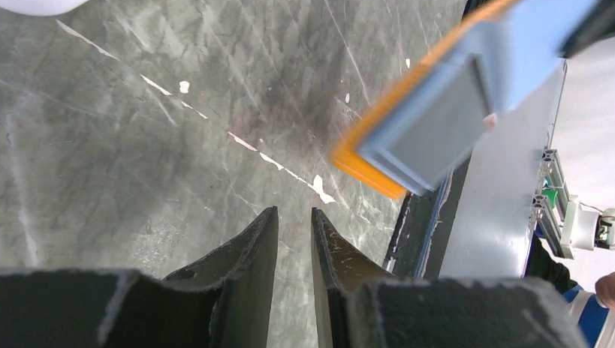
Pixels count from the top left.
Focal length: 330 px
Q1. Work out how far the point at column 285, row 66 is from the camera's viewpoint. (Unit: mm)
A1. About 234 mm.

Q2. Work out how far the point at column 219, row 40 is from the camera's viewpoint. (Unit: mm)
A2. About 199 mm.

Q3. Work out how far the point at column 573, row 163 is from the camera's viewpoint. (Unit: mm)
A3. About 1691 mm.

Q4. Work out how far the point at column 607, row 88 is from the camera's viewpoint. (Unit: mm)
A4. About 1140 mm.

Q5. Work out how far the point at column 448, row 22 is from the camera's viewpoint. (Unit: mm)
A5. About 397 mm.

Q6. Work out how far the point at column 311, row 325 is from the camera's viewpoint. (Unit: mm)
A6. About 273 mm.

